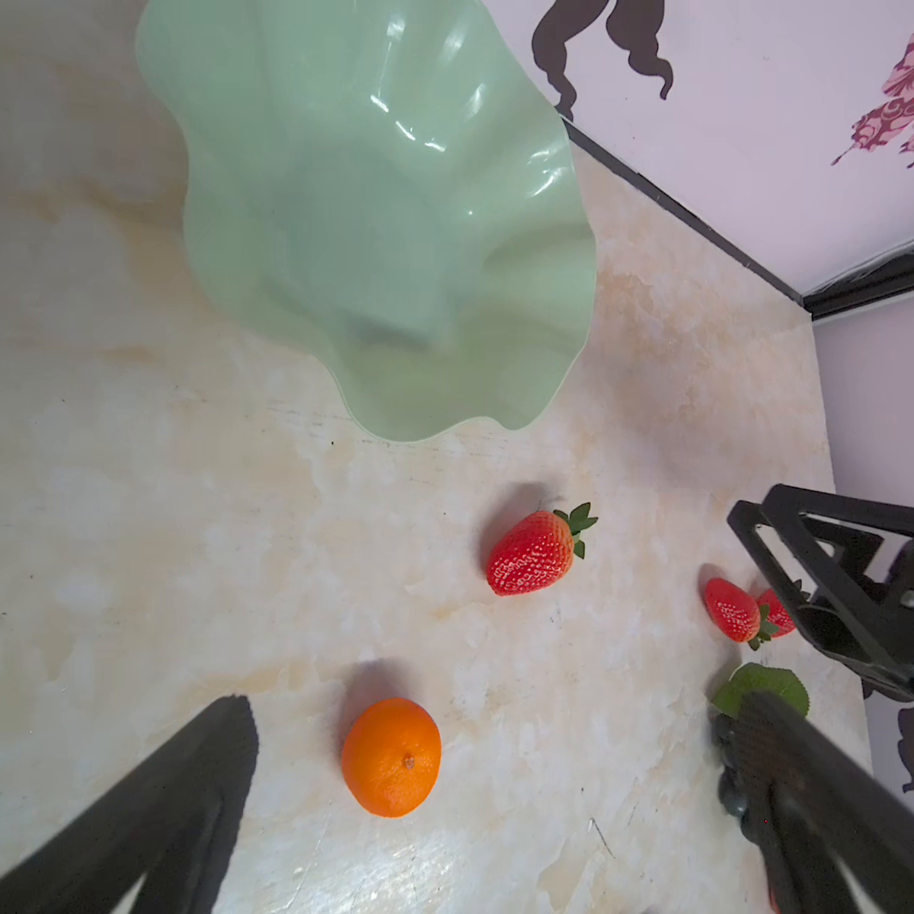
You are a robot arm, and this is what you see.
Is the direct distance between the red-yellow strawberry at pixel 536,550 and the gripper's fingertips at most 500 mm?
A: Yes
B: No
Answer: A
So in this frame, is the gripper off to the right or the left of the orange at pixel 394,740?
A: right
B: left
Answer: A
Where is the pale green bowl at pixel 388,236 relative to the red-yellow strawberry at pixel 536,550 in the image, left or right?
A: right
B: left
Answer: B
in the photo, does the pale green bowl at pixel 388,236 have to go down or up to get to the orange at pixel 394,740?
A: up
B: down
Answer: B
